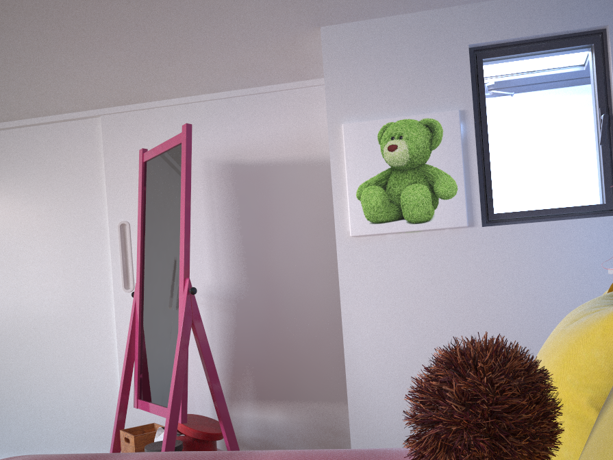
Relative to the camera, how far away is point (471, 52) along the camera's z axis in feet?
7.76

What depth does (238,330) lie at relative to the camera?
2.84m

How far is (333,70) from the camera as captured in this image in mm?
2444

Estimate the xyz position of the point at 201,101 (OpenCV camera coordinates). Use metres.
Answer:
(-0.50, -0.61, 2.94)

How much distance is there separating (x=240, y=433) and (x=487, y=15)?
2081 mm

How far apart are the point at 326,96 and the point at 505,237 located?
34.9 inches

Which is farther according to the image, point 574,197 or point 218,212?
point 218,212

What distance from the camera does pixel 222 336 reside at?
9.39 ft

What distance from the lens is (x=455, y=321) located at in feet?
7.47

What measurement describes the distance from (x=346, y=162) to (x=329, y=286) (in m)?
0.64

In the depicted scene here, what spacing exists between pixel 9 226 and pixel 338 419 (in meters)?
1.94

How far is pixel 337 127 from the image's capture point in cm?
243

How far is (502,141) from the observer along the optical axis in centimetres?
234

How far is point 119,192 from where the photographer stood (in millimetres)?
3023

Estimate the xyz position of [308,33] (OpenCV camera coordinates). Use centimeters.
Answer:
(1, -79, 250)

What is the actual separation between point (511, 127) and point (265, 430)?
171 cm

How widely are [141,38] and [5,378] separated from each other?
1.87 meters

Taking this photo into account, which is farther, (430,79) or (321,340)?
(321,340)

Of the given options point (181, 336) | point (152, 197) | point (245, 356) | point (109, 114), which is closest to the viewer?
point (181, 336)

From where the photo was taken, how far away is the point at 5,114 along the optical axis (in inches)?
122

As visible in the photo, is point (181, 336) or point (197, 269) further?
point (197, 269)

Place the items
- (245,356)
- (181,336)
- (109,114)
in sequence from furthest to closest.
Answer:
(109,114) > (245,356) > (181,336)

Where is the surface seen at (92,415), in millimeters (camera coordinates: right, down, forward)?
(-1070, 926, 3005)
